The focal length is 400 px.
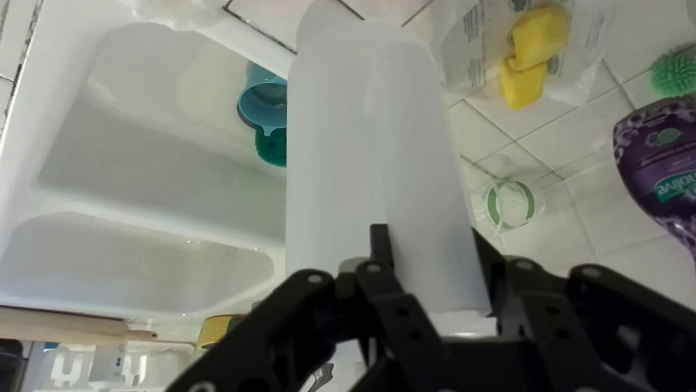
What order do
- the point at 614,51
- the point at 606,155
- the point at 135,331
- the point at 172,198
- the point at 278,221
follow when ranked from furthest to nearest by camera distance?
the point at 135,331 > the point at 278,221 > the point at 172,198 > the point at 606,155 > the point at 614,51

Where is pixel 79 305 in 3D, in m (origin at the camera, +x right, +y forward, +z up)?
(-0.595, 0.873, -0.233)

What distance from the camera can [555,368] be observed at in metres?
0.075

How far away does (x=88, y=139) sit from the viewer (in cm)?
59.4

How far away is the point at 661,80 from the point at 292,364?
42.9cm

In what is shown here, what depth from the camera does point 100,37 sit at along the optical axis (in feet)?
0.996

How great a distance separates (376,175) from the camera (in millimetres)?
180

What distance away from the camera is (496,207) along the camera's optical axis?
55.6 centimetres

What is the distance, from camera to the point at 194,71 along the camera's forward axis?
592mm

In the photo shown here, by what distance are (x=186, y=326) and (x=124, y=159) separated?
2.238ft

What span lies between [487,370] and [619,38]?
37.6cm

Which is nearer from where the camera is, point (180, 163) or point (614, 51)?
point (614, 51)

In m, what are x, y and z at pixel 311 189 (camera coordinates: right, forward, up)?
(-0.019, 0.190, 0.005)

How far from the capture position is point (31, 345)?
1.038 metres

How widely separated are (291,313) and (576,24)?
33.0cm

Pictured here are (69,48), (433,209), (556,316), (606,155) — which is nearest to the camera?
(556,316)

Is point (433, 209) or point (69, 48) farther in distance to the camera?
point (69, 48)

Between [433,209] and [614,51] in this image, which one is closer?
[433,209]

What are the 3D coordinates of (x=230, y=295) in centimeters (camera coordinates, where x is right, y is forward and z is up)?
(-28.0, 92.7, -22.5)

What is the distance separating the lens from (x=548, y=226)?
1.862 feet

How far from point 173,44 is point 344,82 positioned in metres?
0.441

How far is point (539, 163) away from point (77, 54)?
51.3 cm

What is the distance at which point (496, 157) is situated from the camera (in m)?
0.502
